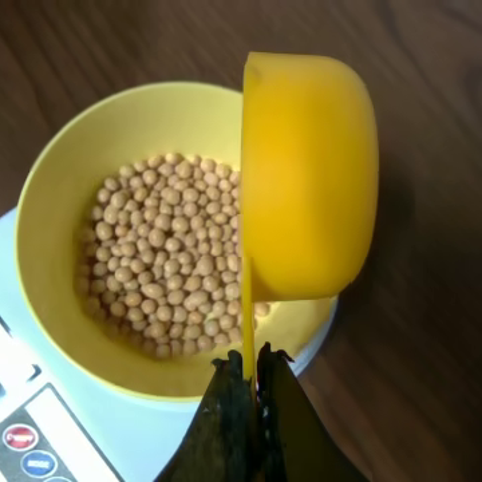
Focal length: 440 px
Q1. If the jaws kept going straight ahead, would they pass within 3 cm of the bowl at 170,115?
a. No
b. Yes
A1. a

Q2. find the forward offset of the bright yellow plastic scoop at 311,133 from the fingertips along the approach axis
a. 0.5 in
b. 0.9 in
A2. b

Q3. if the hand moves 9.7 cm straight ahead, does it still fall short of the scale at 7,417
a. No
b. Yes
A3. a

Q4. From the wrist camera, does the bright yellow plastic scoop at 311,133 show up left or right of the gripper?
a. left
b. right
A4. b

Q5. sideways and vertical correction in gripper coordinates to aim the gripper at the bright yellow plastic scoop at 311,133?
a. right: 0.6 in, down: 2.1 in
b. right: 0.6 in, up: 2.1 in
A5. b

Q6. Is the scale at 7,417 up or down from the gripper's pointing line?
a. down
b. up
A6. a

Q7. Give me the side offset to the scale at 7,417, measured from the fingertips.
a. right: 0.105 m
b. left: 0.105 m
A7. b

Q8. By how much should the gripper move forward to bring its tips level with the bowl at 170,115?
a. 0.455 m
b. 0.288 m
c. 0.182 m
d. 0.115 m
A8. d

